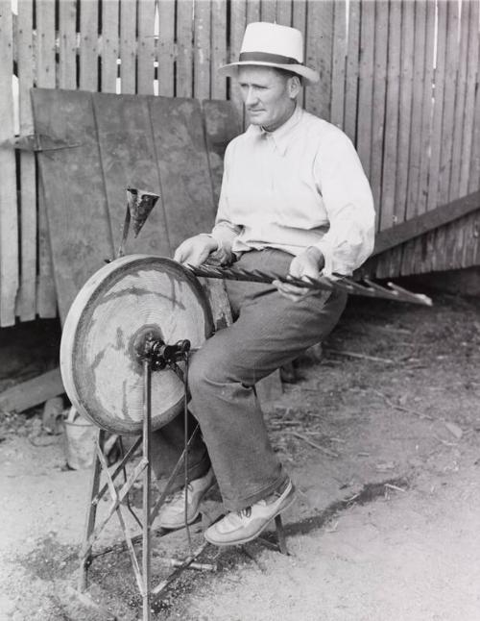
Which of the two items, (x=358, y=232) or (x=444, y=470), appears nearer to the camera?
(x=358, y=232)

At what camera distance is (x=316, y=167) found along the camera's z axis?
3.02 meters

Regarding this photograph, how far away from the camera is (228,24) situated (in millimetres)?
4609

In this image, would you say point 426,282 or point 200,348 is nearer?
point 200,348

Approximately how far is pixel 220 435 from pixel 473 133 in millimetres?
3886

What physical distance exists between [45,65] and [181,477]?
242 centimetres

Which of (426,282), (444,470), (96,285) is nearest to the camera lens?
(96,285)

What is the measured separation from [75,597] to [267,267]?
1538 millimetres

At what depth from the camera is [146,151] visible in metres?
4.40

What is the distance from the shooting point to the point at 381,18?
199 inches

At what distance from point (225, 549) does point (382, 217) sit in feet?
9.49

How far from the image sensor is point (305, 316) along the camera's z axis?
9.50 ft

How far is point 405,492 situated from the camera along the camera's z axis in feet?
12.3

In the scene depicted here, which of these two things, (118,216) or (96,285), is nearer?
(96,285)

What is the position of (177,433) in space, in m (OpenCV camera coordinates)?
(-0.27, 0.52, 3.13)

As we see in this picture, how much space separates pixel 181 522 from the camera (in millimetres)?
3277

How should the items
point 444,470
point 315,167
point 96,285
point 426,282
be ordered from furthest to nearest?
1. point 426,282
2. point 444,470
3. point 315,167
4. point 96,285

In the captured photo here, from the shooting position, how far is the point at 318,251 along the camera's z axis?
8.82ft

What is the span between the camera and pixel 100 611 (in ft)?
9.17

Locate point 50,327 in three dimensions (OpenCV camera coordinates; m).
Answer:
(-1.29, 0.11, 4.99)

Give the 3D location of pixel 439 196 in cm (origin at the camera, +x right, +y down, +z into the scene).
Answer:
(151, -86, 559)

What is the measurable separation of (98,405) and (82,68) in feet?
7.78

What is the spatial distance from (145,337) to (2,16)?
2291 mm
